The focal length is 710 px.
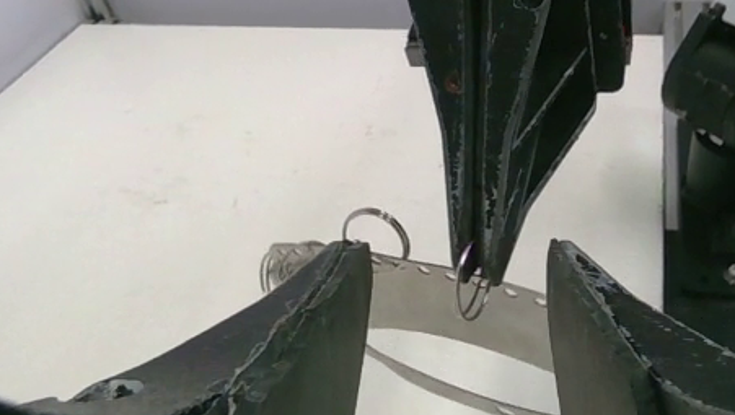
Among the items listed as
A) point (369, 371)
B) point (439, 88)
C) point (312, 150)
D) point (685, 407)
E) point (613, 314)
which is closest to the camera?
point (685, 407)

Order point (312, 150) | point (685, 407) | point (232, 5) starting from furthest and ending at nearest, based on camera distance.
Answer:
point (232, 5)
point (312, 150)
point (685, 407)

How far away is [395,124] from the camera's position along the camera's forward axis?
64.9 centimetres

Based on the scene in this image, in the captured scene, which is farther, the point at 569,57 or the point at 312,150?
the point at 312,150

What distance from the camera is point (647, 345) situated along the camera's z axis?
85mm

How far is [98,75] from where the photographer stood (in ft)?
2.65

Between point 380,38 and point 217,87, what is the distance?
0.585 ft

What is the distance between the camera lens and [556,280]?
13.0 cm

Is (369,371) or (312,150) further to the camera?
(312,150)

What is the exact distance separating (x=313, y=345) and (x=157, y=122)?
0.65 metres

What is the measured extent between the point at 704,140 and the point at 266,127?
1.288ft

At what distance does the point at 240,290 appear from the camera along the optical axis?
21.00 inches

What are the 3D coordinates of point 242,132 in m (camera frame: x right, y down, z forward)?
(-0.115, -0.071, 0.682)

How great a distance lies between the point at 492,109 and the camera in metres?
0.19

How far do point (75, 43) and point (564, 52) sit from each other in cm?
79.2

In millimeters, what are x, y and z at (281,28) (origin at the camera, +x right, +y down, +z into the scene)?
(-97, -206, 822)

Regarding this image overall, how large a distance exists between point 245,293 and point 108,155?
0.25 m

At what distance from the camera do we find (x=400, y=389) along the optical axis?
44.8 centimetres

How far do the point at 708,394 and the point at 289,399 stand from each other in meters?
0.05

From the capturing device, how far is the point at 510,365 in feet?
1.45

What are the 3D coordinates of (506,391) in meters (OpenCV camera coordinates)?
(0.085, 0.112, 0.431)

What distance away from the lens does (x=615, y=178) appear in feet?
1.78

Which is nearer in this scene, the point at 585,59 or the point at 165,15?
the point at 585,59
